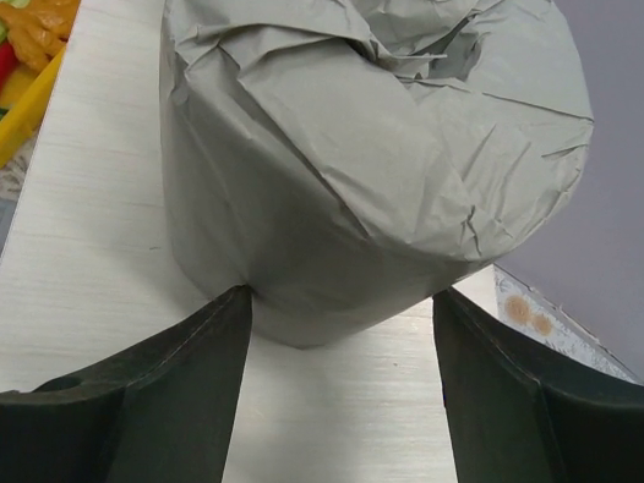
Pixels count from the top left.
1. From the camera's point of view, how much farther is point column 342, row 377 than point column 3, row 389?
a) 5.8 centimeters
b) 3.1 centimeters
b
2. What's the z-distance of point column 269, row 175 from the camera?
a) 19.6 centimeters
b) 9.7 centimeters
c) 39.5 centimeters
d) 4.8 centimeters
b
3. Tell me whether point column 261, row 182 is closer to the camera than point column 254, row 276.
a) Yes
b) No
a
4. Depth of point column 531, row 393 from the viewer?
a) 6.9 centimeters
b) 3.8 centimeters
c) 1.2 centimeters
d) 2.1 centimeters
a
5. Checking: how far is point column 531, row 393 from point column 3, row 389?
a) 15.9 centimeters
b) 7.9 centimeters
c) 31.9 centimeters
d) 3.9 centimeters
a
